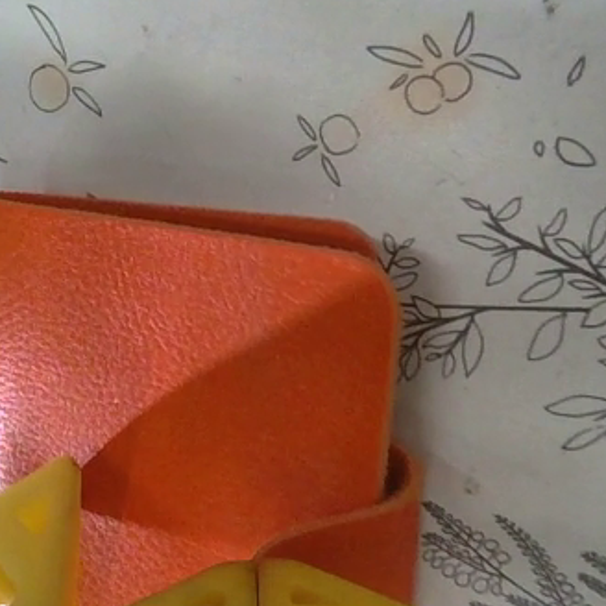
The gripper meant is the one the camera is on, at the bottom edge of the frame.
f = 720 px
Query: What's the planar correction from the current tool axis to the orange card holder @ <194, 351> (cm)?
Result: Left 0.9 cm, then up 2.3 cm
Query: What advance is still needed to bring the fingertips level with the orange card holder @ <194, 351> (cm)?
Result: Around 2.4 cm
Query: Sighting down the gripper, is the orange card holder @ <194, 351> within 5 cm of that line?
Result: Yes
